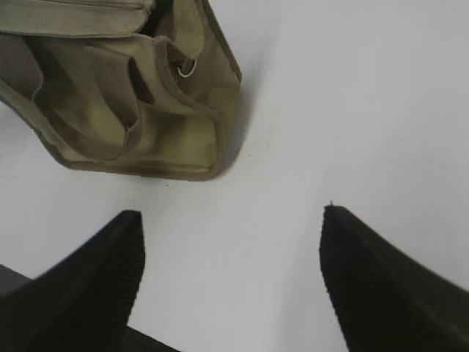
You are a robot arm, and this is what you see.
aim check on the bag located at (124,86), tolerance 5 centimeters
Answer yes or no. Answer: no
